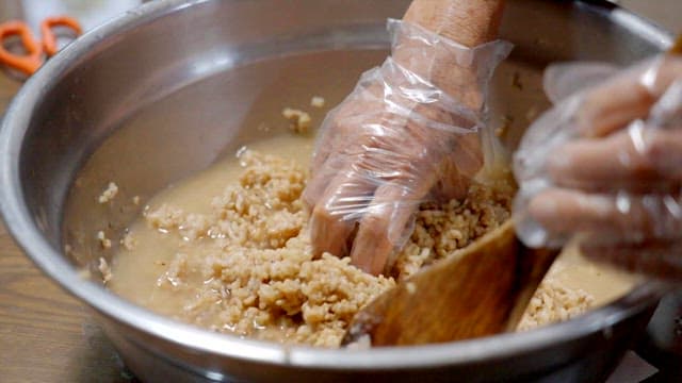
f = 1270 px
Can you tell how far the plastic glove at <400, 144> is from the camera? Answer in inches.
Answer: 32.2 in
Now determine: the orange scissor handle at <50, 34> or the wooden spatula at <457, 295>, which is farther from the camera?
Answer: the orange scissor handle
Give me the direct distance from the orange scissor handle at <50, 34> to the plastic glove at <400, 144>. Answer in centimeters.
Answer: 35.8 cm
